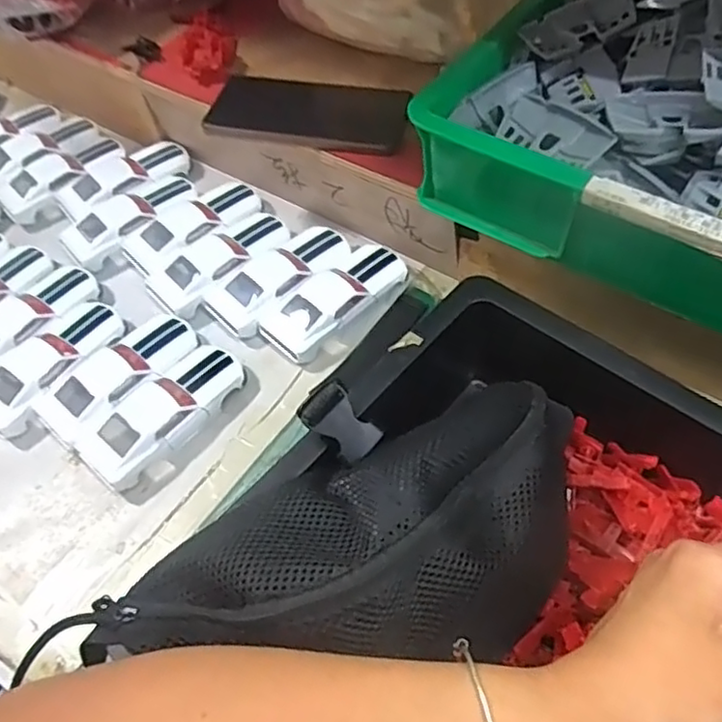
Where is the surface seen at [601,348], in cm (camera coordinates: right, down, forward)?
(14.6, -0.7, 39.6)

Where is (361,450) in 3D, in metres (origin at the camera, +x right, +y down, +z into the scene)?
(0.000, 0.050, 0.360)

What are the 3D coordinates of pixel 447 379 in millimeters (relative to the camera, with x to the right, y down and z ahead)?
(61, 13, 467)

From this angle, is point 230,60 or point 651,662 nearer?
point 651,662

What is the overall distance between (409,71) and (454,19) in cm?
5.5

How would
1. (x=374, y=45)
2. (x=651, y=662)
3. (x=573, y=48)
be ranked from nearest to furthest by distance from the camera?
(x=651, y=662)
(x=573, y=48)
(x=374, y=45)

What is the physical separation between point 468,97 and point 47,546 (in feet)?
1.38

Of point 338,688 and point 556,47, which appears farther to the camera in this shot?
point 556,47

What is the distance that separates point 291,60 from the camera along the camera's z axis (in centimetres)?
61.2

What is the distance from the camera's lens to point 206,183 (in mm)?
645

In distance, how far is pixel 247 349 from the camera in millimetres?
539

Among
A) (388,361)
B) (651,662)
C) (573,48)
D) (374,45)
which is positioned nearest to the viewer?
(651,662)

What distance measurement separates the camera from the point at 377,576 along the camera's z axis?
0.29 m

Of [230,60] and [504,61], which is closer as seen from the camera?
[504,61]

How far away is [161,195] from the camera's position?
617 mm

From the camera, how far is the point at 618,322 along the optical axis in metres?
0.49

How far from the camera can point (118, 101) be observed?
2.157 feet

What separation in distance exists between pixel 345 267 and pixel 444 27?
21.1cm

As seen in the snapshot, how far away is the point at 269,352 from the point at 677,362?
1.025 feet

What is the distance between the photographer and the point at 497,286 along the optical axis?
426 millimetres

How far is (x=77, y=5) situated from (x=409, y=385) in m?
0.49

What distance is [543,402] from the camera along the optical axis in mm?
387

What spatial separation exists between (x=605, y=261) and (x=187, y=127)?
1.350ft
